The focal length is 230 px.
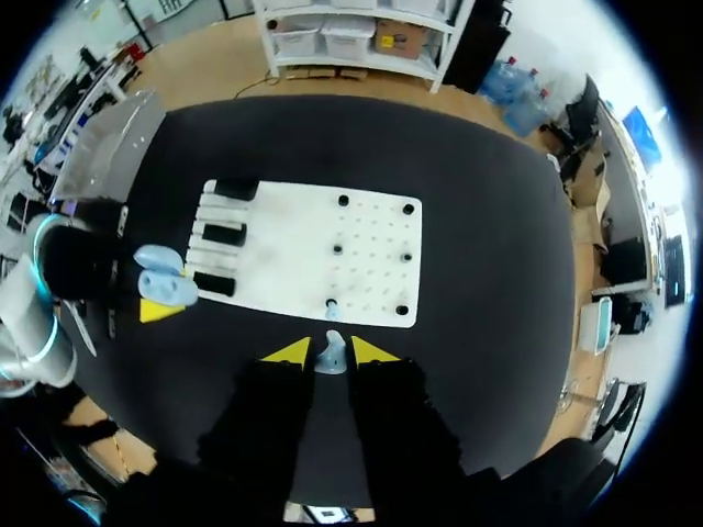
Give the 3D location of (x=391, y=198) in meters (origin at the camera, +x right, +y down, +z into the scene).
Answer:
(0.066, -0.072, 0.277)

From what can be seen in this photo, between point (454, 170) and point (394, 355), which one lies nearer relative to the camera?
point (394, 355)

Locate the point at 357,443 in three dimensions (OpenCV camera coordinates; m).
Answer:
(0.025, 0.241, 0.227)

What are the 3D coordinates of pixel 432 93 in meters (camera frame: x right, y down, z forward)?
(0.658, -1.134, 1.232)

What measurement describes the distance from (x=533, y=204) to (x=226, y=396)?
21.75 inches

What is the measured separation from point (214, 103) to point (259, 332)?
1.345 ft

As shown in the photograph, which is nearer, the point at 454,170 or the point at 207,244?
the point at 207,244

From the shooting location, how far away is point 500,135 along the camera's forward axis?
1.017ft

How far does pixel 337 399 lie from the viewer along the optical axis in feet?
0.789

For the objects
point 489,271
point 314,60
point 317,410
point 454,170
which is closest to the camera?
point 317,410

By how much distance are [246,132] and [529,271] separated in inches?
19.24

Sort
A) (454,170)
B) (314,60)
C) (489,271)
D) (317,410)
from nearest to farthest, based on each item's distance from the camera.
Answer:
(317,410) < (489,271) < (454,170) < (314,60)

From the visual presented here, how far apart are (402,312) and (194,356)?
0.273 meters

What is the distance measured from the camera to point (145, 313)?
0.455 feet

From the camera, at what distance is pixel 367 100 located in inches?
12.51

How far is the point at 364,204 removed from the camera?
0.276m

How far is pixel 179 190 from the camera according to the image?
11.40 inches

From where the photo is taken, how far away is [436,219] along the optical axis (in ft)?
0.918

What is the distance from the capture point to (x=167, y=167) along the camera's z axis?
298mm

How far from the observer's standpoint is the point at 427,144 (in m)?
0.301

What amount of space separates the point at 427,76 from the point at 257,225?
1588 millimetres

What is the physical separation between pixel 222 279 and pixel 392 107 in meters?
0.355

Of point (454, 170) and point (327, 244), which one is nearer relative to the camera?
point (327, 244)
